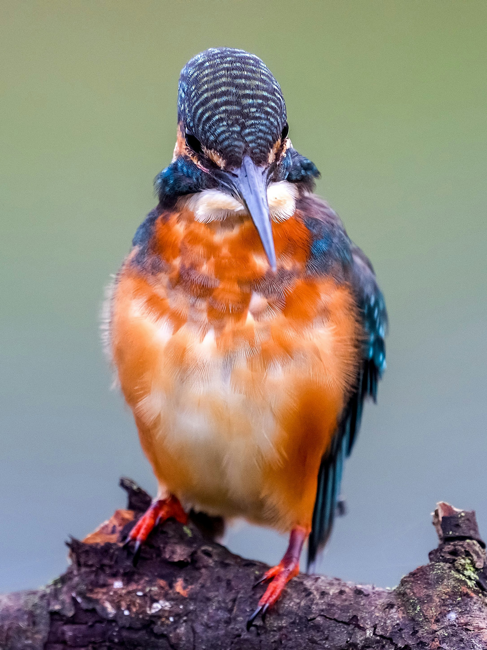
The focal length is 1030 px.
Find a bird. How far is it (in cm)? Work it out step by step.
Location: (243, 320)
Endpoints: (228, 47), (263, 617)
Apparent size = sqrt((263 - 228)**2 + (617 - 47)**2) = 571 px
Physical size ~ 12.3 cm
Distance = focal length * physical size / apparent size = 1030 * 12.3 / 571 = 22.2 cm
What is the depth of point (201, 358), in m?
0.219
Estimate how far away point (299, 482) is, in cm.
23.6
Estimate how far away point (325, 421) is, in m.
0.227
